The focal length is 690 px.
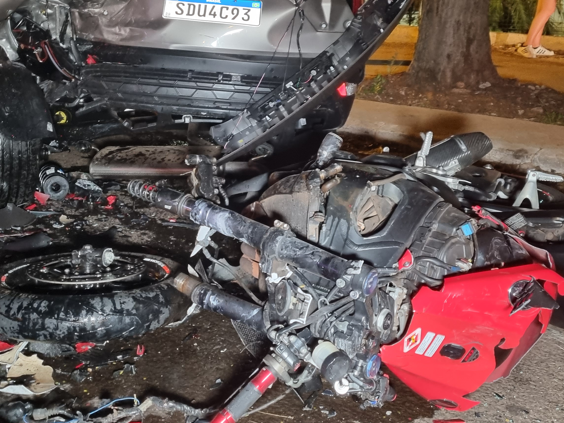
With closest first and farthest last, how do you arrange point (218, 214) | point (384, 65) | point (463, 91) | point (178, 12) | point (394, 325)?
point (394, 325) → point (218, 214) → point (178, 12) → point (463, 91) → point (384, 65)

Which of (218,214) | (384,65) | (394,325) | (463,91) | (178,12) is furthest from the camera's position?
(384,65)

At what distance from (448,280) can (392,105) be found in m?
4.91

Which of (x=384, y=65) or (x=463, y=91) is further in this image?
(x=384, y=65)

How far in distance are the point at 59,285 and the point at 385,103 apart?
16.5ft

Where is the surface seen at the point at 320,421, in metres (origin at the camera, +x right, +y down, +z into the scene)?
(0.13, 0.70, 2.33)

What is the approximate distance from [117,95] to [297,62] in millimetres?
1012

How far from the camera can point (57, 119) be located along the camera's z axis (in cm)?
376

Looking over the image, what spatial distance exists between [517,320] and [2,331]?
1876 millimetres

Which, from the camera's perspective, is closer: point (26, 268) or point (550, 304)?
point (550, 304)

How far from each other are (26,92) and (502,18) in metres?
11.2

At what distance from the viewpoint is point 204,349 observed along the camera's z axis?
8.97 feet

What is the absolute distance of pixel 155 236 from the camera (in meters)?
3.85

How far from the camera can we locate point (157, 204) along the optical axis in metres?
2.92

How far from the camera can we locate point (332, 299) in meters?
2.15

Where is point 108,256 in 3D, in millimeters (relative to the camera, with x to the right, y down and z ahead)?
(-745, 193, 2920)

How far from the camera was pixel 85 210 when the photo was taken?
13.7 ft

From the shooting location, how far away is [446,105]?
714 centimetres

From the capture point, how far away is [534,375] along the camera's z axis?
265 cm

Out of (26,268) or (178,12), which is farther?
(178,12)

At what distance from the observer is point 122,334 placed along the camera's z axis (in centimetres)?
264

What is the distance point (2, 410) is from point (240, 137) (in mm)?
1837

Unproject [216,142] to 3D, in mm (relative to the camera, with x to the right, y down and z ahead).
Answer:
(-368, -387, 3790)
